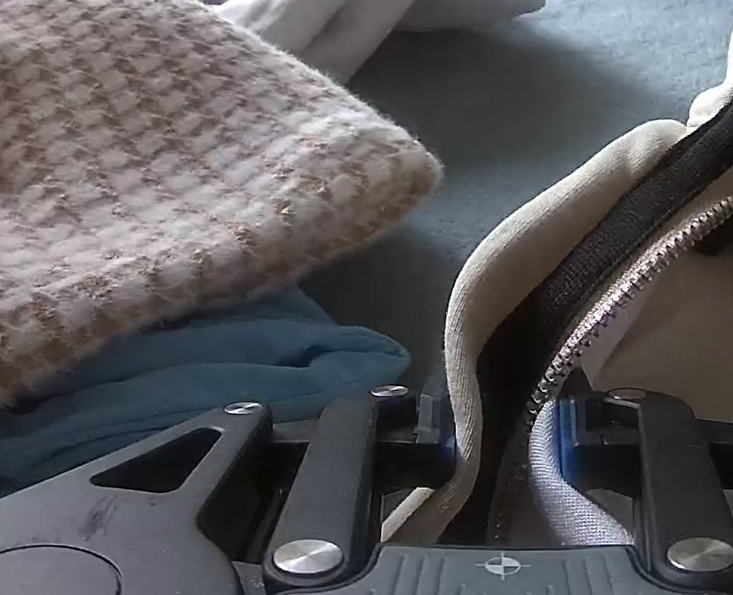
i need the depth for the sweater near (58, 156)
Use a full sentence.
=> Relative to the camera, the sweater near (58, 156) sits at a depth of 18.9cm.
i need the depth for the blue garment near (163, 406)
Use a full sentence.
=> Relative to the camera, the blue garment near (163, 406) sits at a depth of 15.5cm.
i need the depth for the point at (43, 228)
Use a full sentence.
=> Relative to the camera, the point at (43, 228) sits at a depth of 17.1cm.
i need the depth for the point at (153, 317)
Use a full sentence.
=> Relative to the camera, the point at (153, 317) sits at a depth of 16.0cm.
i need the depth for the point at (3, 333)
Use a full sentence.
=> Relative to the camera, the point at (3, 333) sits at a depth of 14.0cm.
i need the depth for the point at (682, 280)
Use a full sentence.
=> Relative to the camera, the point at (682, 280) sits at a depth of 17.4cm.
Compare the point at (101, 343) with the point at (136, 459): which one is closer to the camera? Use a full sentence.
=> From the camera's viewpoint, the closer of the point at (101, 343) and the point at (136, 459) is the point at (136, 459).
